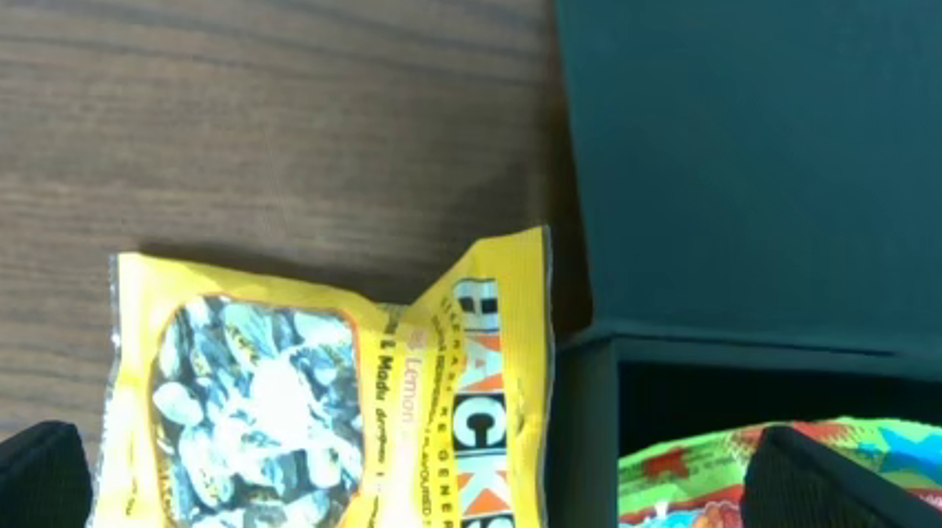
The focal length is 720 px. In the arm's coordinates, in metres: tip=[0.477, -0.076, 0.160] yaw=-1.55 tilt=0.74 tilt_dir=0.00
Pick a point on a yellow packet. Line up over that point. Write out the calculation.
Yellow packet: at (328, 418)
Spot straight below the gripper: (400, 438)
Error right in the image ≈ -0.023 m
Error up in the image ≈ 0.005 m
Image right, in the arm's axes = (cos(yaw), sin(yaw)) = (cos(-1.55), sin(-1.55)) = (0.021, -1.000)
Image up, in the arm's axes = (-sin(yaw), cos(yaw)) = (1.000, 0.021)
Move = error right × image right + error up × image up = -0.023 × (0.021, -1.000) + 0.005 × (1.000, 0.021) = (0.005, 0.023) m
Goal = tip + move = (0.477, -0.076) + (0.005, 0.023) = (0.482, -0.053) m
Distance to move = √(0.005² + 0.023²) = 0.024 m
Lined up already (within 0.02 m)? 0.024 ≥ 0.02, so no
